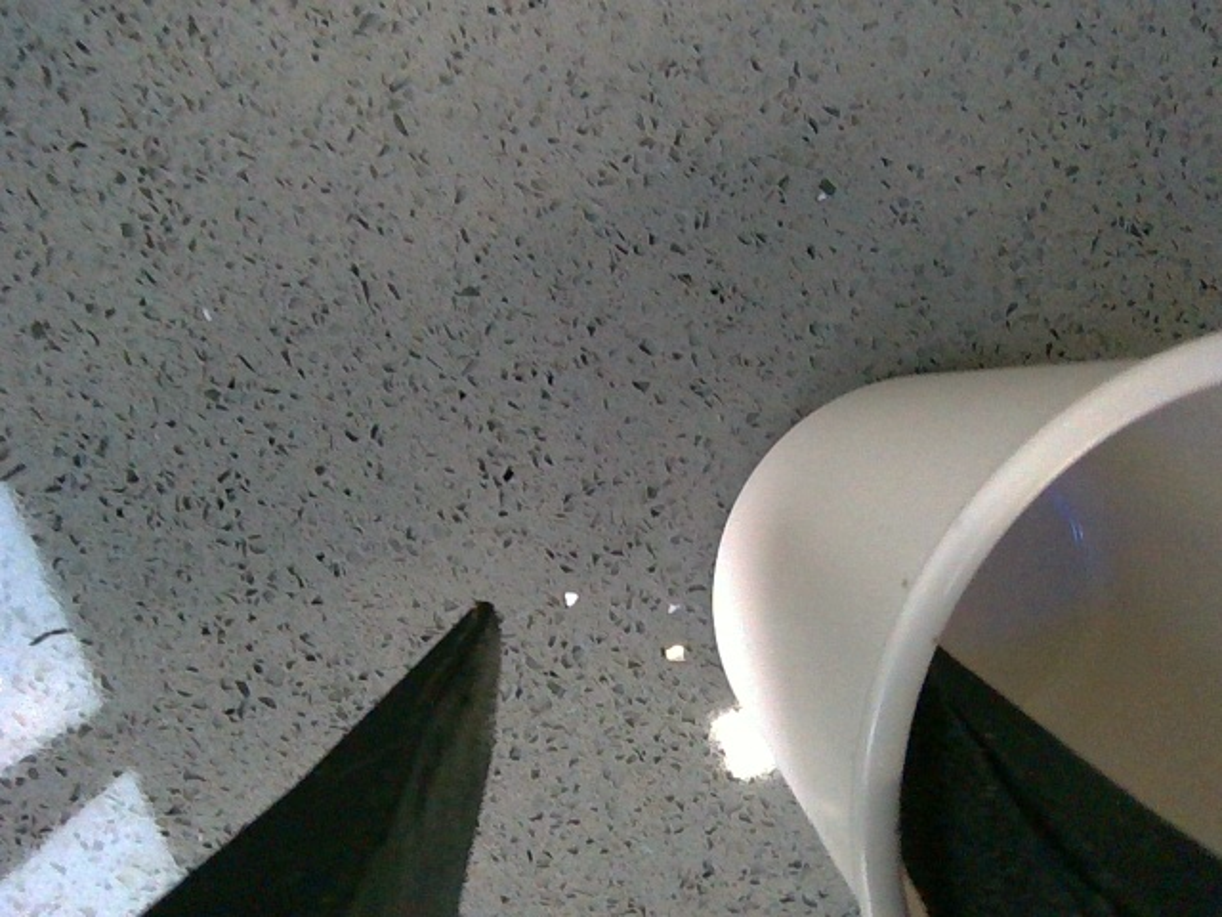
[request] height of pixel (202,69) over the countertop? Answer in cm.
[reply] 0.0 centimetres.
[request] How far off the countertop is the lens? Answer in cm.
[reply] 14.9 centimetres.
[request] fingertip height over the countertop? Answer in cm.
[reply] 5.1 centimetres.
